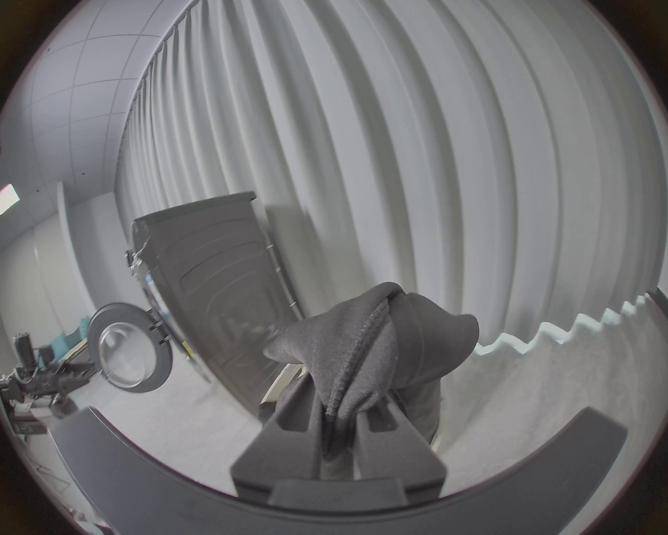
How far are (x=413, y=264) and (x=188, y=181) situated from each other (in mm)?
1357

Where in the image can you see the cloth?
(368,348)

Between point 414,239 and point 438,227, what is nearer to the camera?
point 438,227

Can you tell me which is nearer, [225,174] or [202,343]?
[202,343]

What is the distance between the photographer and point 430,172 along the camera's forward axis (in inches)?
18.13

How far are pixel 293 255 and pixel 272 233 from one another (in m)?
0.133

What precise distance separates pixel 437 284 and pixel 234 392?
0.767 m

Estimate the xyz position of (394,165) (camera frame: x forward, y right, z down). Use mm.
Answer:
(542, 202, -339)

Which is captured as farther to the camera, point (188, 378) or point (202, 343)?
point (188, 378)

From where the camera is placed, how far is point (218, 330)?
17.42 inches

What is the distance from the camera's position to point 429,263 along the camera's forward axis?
600mm

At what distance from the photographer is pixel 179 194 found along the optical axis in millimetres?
971

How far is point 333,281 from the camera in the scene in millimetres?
752

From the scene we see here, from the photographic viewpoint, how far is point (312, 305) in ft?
2.862

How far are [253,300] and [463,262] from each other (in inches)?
29.38

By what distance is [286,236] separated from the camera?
2.523ft

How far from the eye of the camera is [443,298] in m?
0.596

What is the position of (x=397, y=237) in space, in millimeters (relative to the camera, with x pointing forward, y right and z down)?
(605, 219, -104)
